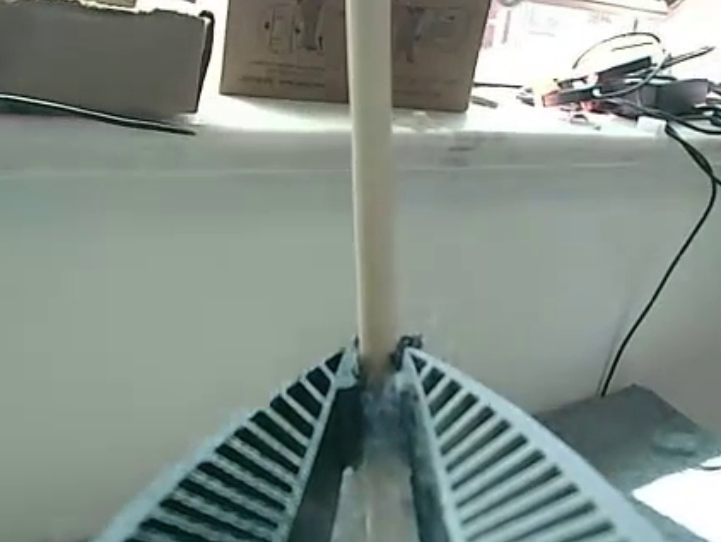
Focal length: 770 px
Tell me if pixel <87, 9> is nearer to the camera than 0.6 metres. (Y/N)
Y.

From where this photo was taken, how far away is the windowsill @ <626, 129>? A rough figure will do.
About 0.59 metres.

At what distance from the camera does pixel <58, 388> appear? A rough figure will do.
About 0.45 metres.

